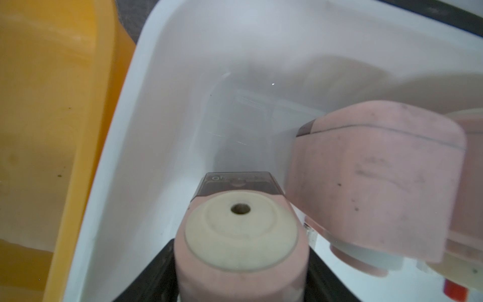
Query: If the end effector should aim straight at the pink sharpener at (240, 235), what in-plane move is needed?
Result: right: 0.1 cm, up: 3.1 cm
